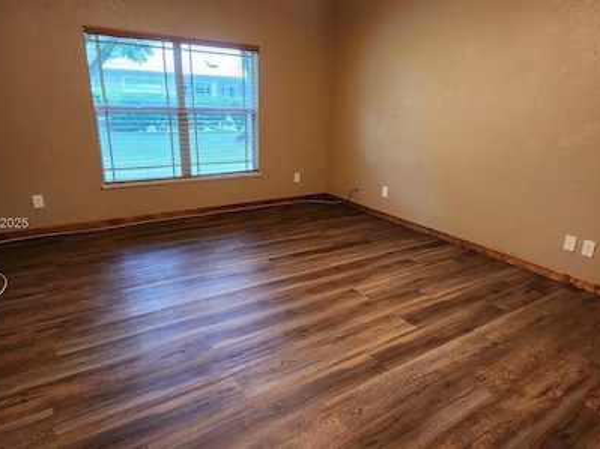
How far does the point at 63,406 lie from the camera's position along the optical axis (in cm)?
169

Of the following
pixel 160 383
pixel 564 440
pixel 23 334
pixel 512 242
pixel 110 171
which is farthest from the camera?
pixel 110 171

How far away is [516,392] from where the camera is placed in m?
1.77

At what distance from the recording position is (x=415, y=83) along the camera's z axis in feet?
12.5

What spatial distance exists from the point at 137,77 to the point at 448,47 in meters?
2.79

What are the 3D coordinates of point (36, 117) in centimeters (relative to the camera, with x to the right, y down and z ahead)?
(-218, -89, 346)

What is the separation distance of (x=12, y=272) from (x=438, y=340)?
2.90m

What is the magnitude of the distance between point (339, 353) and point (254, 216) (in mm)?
2595

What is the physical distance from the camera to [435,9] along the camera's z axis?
348 centimetres

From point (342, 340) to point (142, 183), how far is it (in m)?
2.79

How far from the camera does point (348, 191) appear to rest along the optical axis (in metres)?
4.98

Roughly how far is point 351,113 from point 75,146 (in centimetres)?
284

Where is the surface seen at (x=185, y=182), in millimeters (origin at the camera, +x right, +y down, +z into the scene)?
(-1187, -442, 4280)

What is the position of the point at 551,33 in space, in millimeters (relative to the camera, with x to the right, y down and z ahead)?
(1757, -1334, 2740)

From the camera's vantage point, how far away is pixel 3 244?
3501mm

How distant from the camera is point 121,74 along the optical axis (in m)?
3.68

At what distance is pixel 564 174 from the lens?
2812 mm

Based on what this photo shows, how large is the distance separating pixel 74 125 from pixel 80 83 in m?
0.36

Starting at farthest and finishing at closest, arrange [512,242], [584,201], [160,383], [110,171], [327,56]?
[327,56], [110,171], [512,242], [584,201], [160,383]

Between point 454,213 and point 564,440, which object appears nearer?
point 564,440

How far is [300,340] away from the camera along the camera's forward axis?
2.16 meters

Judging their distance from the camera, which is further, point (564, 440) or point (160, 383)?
point (160, 383)

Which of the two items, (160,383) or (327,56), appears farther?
(327,56)
